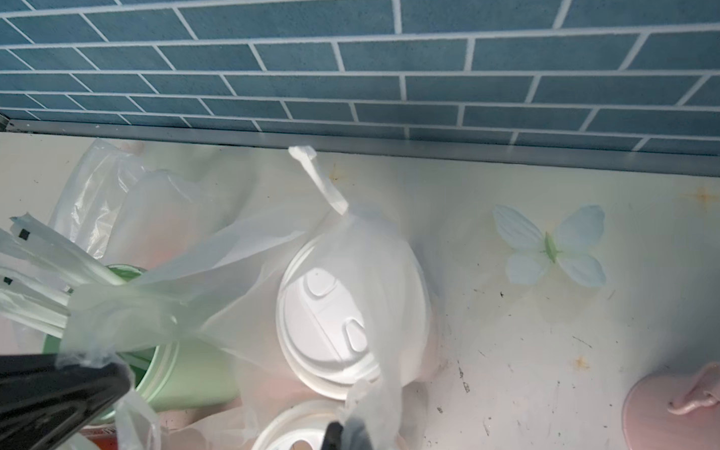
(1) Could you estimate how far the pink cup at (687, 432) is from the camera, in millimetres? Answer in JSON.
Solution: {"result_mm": 230}
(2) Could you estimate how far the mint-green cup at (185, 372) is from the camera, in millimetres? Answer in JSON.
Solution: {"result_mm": 252}
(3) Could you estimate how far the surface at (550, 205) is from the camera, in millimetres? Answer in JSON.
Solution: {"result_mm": 380}
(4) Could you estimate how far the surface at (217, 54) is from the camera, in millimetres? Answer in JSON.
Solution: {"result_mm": 379}
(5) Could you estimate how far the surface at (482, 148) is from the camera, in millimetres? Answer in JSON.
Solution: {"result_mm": 427}
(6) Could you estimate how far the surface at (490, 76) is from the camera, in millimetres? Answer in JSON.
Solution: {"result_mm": 343}
